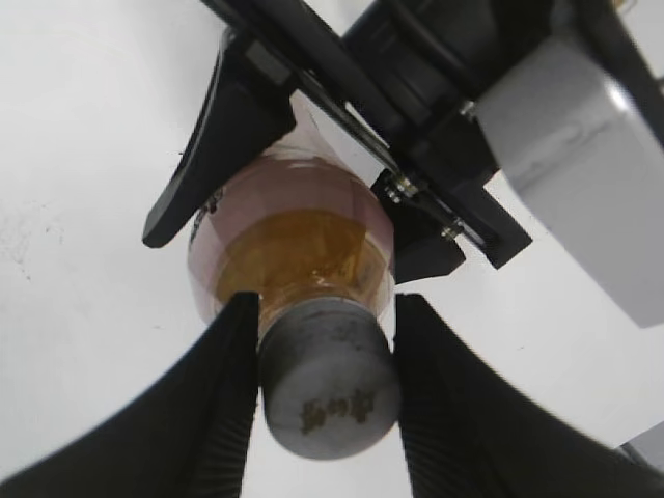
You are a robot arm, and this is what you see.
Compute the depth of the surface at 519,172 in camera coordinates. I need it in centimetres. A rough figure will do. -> 8
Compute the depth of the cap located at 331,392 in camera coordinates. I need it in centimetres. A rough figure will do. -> 9
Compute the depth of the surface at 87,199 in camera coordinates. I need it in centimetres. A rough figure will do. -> 28
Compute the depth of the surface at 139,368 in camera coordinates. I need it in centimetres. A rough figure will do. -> 33
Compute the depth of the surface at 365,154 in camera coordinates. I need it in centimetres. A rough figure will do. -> 31
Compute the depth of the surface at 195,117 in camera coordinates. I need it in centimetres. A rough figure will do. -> 28
